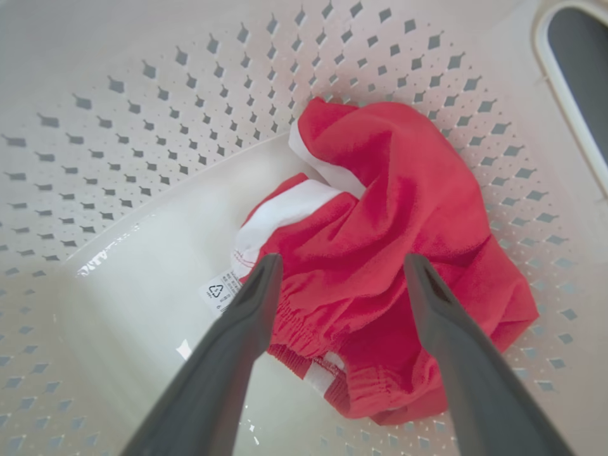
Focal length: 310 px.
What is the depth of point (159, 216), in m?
0.191
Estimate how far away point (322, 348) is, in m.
0.147
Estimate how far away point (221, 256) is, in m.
0.200
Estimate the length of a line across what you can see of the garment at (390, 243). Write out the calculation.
True size ≈ 13.9 cm
Endpoints: (277, 357), (466, 167)
Apparent size = √((466 − 277)² + (357 − 167)²) = 268 px
